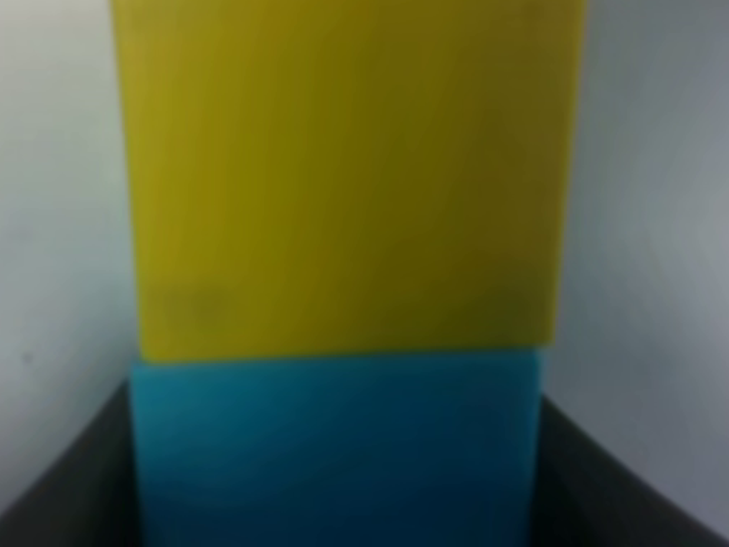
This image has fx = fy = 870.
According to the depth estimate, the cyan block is 97 millimetres from the camera.
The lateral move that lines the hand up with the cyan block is 3 millimetres to the right.
